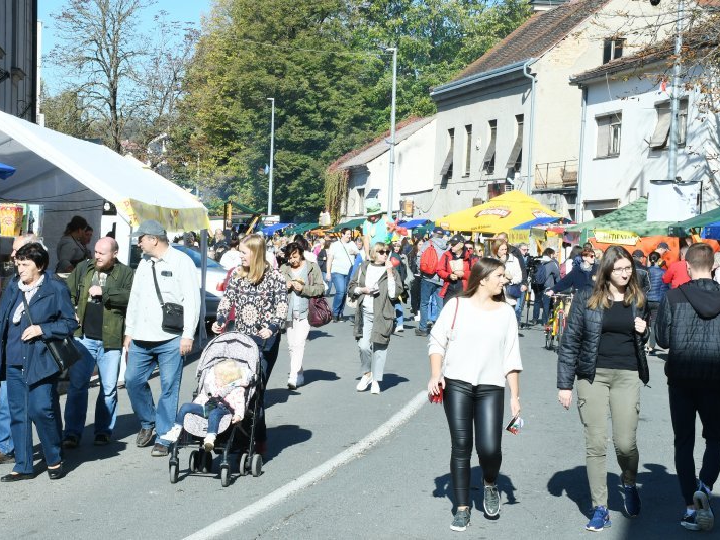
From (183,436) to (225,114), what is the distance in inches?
2469

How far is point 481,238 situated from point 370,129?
120ft

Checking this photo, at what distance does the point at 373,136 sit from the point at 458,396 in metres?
64.2

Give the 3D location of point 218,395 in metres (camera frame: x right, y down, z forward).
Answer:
(-1.05, 0.94, 8.13)

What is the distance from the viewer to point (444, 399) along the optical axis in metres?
6.99

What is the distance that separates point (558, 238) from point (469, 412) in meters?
27.6

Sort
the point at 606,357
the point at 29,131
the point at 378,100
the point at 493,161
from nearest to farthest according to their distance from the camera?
the point at 606,357, the point at 29,131, the point at 493,161, the point at 378,100

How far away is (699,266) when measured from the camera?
23.0 ft

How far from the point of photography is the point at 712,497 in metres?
7.89

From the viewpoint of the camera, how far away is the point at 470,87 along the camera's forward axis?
152ft

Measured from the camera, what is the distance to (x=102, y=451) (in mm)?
9174

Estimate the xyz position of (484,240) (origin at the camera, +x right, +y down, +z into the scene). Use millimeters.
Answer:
(4108, -981, 36059)

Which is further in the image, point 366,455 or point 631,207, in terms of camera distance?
point 631,207

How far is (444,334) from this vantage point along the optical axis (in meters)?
6.95

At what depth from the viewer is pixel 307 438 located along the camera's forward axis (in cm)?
993

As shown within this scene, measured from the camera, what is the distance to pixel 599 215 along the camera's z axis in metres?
36.6

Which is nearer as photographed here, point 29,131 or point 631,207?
point 29,131

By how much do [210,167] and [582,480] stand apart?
5928 cm

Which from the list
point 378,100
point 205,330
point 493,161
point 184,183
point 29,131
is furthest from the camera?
point 378,100

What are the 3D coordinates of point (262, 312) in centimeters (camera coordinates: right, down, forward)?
(-81, 36, 907)

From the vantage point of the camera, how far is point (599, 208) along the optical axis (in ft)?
119

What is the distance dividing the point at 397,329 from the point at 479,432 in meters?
14.5

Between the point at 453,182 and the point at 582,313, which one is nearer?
the point at 582,313
